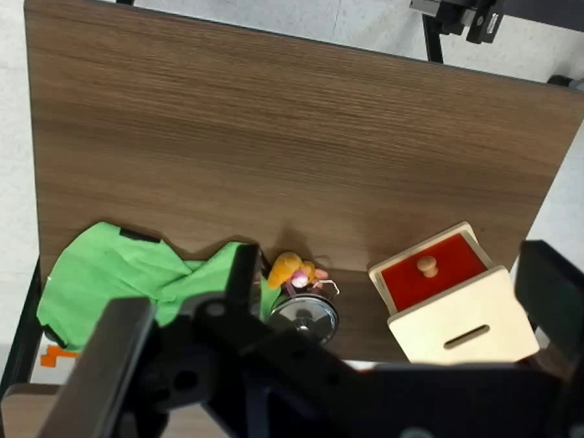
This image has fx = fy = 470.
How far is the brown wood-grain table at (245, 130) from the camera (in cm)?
54.6
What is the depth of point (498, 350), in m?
0.592
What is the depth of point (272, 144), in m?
0.558
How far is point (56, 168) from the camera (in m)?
0.553
